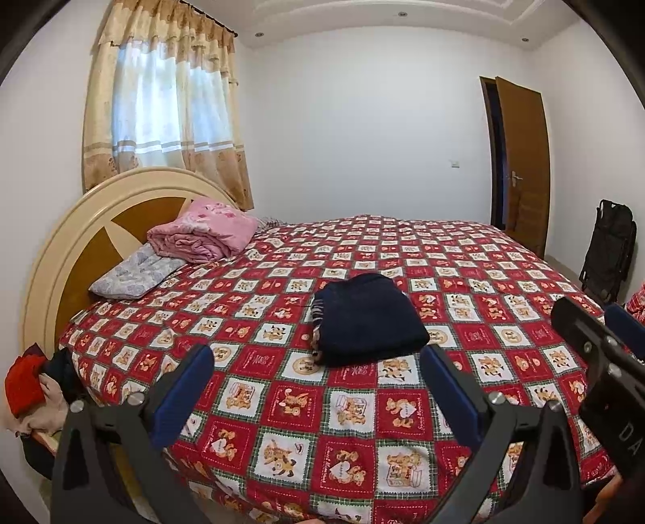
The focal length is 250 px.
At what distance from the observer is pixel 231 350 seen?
50.7 cm

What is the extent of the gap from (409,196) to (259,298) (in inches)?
80.48

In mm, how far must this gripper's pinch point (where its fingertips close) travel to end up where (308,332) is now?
433

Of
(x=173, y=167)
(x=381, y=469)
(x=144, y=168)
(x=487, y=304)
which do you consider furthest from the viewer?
(x=173, y=167)

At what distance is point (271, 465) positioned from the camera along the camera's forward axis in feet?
0.90

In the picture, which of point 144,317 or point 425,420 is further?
point 144,317

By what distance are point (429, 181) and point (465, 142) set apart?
0.63 meters

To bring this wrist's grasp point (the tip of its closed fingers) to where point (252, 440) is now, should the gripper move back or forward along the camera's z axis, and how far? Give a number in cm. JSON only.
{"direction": "forward", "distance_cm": 17.9}

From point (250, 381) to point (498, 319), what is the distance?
0.59 metres

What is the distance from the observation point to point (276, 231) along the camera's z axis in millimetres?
1612

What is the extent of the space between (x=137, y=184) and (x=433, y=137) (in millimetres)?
2503

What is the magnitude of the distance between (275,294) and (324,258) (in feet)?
1.07

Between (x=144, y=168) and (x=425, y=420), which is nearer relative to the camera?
(x=425, y=420)

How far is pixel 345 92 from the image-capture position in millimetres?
1958

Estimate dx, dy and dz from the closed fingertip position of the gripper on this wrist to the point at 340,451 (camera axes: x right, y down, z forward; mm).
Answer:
(35, 216, 155)

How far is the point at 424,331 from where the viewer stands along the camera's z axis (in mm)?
456

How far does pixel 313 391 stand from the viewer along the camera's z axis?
0.39 meters

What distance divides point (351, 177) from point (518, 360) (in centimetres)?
221.7

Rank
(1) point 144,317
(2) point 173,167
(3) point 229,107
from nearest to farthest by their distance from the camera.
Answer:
(1) point 144,317, (2) point 173,167, (3) point 229,107

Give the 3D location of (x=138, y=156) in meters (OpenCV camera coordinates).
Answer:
(-1.005, -0.675, 1.017)

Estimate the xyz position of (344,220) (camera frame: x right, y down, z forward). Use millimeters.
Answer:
(207, -388, 1709)

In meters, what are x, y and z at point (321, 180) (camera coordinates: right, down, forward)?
(0.059, -0.929, 2.308)

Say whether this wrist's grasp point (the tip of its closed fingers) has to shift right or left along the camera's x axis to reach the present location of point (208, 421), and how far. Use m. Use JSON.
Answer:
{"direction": "left", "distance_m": 0.182}

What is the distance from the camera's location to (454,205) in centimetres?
219.1

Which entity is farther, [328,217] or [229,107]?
[328,217]

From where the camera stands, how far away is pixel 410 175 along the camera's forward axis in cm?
216.4

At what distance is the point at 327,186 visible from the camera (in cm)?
232.0
